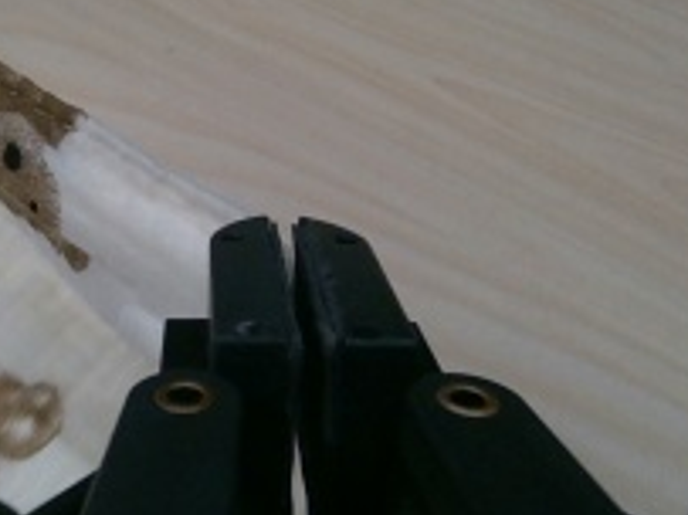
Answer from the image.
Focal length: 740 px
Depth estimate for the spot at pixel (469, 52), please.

Roughly 255 millimetres

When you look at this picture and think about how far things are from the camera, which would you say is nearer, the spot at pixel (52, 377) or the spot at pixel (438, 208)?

The spot at pixel (52, 377)

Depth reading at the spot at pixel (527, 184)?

Roughly 225 millimetres

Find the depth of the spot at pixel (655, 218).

Roughly 223 millimetres

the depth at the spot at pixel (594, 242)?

Roughly 216 millimetres

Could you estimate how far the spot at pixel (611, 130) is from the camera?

Roughly 241 millimetres

